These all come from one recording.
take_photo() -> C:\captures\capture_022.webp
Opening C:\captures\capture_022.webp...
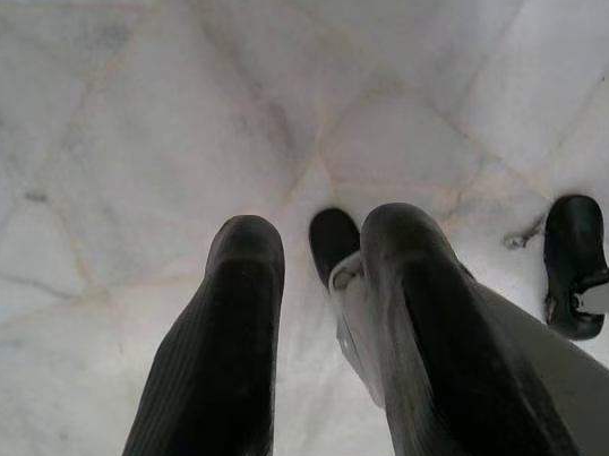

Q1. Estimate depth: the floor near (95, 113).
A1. Roughly 25.2 inches from the viewpoint.

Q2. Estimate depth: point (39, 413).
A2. It's roughly 26.9 inches from the lens.

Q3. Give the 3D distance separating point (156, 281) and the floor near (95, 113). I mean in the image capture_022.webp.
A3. Just about 10.0 inches.

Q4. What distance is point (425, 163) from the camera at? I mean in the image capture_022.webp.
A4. Close to 24.9 inches.

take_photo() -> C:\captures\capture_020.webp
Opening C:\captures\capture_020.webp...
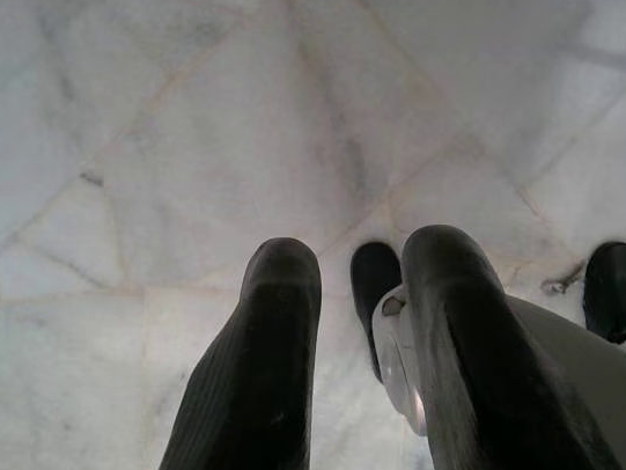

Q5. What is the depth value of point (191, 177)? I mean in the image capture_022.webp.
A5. 25.1 inches, roughly.

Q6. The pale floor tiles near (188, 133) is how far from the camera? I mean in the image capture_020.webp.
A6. Its depth is about 25.6 inches.

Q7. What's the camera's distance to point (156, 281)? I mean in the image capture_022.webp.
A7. It's about 25.7 inches away.

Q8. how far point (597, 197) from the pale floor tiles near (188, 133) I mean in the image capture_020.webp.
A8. Approximately 22.2 inches.

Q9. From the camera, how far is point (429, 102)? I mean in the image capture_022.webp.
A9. 24.7 inches, roughly.

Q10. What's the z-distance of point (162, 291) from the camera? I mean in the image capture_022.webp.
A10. 25.8 inches, roughly.

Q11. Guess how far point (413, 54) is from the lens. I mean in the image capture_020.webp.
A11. Close to 24.6 inches.

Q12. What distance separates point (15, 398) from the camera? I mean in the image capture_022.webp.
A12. 26.8 inches or so.

